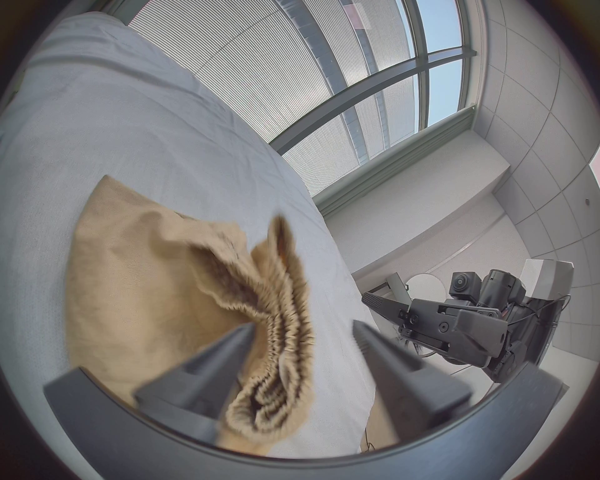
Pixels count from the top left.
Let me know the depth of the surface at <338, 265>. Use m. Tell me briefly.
The depth is 0.800 m.
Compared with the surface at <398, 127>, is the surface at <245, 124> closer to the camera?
yes
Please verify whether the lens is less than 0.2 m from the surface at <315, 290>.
no
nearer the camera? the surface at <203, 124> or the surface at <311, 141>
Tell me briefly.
The surface at <203, 124> is closer to the camera.
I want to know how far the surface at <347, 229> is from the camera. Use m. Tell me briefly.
1.917 m from the camera.
